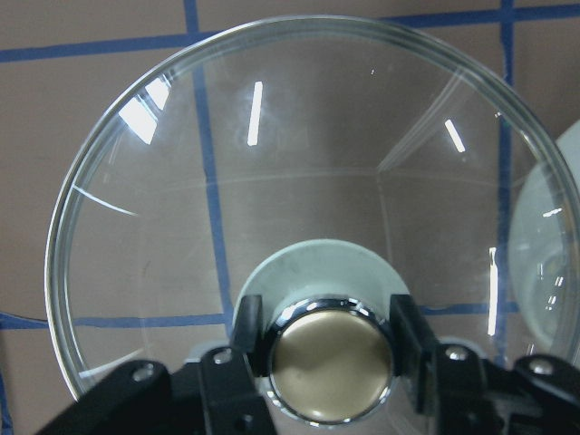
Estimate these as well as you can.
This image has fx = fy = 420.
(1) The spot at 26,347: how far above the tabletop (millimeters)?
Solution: 0
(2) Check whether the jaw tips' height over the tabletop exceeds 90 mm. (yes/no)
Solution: Yes.
